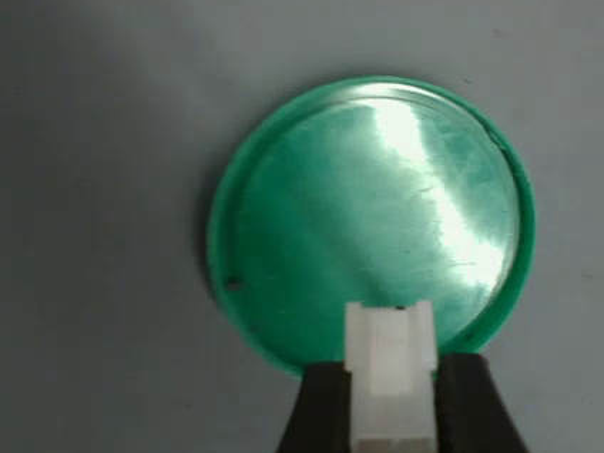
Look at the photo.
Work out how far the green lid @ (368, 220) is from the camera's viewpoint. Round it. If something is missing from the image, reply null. around 0.23m
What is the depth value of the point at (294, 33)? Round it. around 0.21m
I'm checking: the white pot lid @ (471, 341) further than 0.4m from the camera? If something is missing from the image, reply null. null
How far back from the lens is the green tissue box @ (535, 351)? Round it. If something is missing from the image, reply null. null
